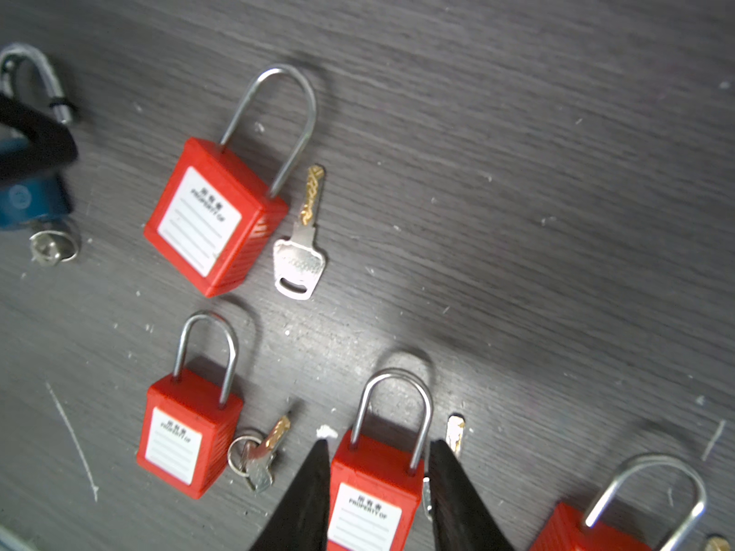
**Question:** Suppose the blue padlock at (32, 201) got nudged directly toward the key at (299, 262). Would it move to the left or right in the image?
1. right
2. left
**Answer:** 1

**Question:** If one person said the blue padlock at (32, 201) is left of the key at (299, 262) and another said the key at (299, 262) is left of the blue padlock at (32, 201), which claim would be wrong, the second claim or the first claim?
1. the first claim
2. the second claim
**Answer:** 2

